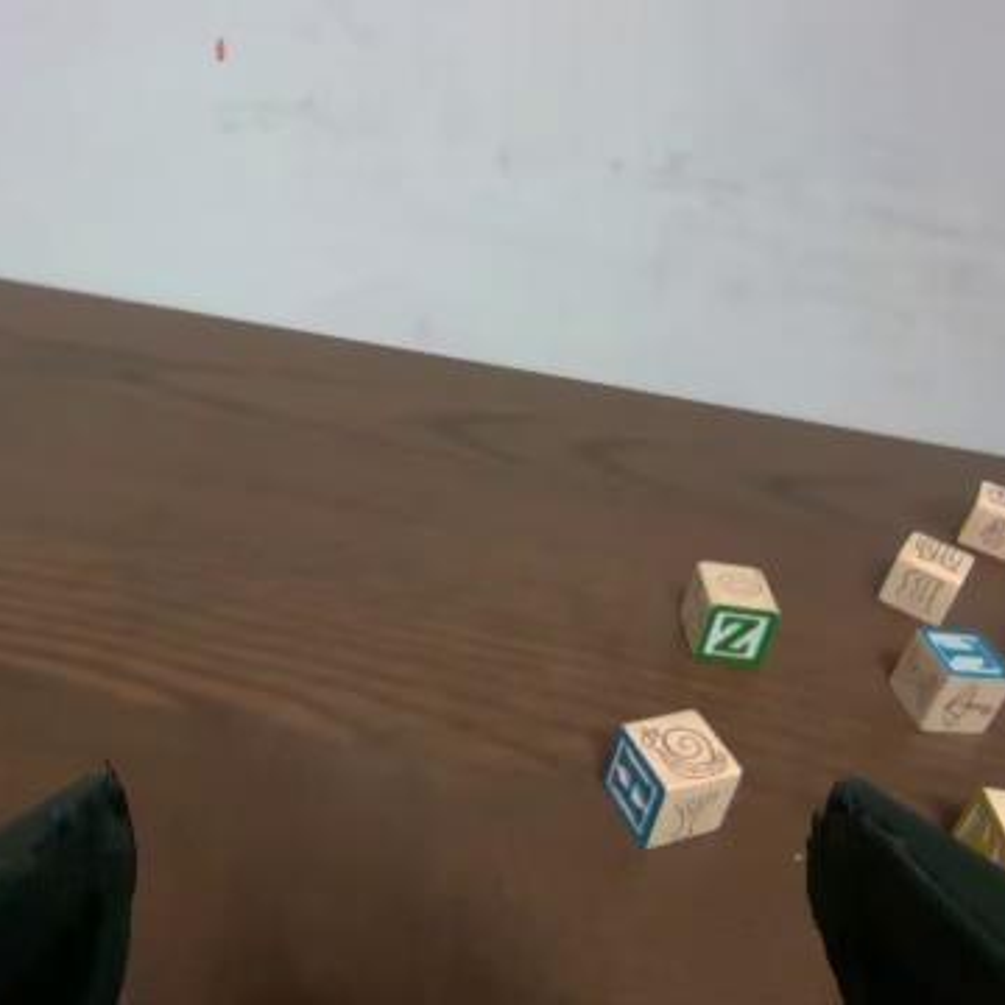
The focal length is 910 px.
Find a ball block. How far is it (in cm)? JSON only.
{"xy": [931, 568], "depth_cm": 42.0}
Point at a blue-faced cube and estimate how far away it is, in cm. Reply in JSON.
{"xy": [956, 674], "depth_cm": 35.0}
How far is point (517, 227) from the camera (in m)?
0.555
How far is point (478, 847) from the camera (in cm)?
28.5
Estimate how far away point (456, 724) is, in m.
0.328
